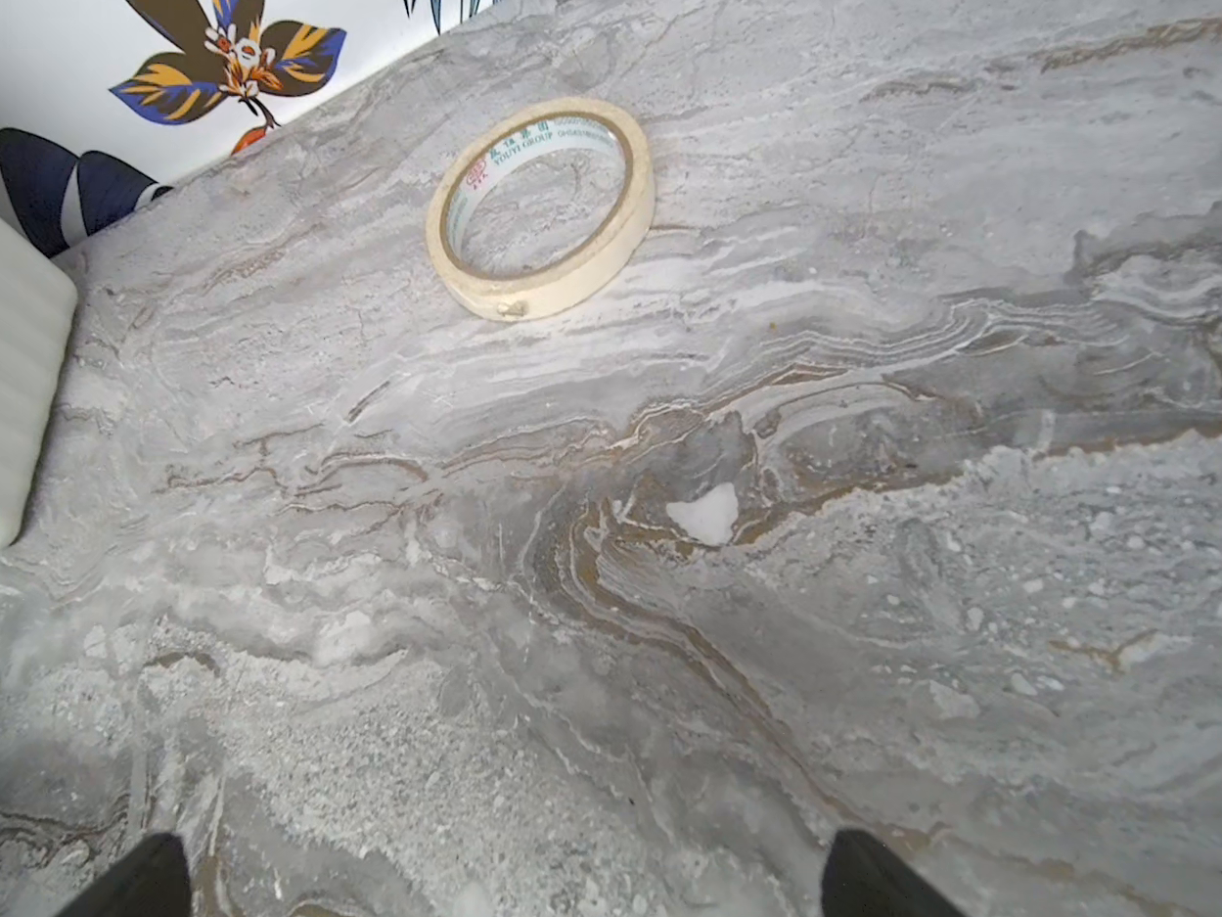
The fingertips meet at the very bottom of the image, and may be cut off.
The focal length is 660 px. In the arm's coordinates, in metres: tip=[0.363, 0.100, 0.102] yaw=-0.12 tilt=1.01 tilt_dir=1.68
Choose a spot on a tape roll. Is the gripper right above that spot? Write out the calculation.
Tape roll: at (544, 278)
Spot straight below the gripper: (639, 880)
Error right in the picture ≈ -0.017 m
Error up in the picture ≈ 0.187 m
Picture right, in the arm's axes = (cos(yaw), sin(yaw)) = (cos(-0.12), sin(-0.12)) = (0.993, -0.120)
Picture up, in the arm's axes = (-sin(yaw), cos(yaw)) = (0.120, 0.993)
Move = error right × picture right + error up × picture up = -0.017 × (0.993, -0.120) + 0.187 × (0.120, 0.993) = (0.006, 0.188) m
Target = tip + move = (0.363, 0.100) + (0.006, 0.188) = (0.369, 0.288) m
Distance to move = √(0.006² + 0.188²) = 0.188 m
Lined up (within 0.02 m)? 0.188 ≥ 0.02, so no
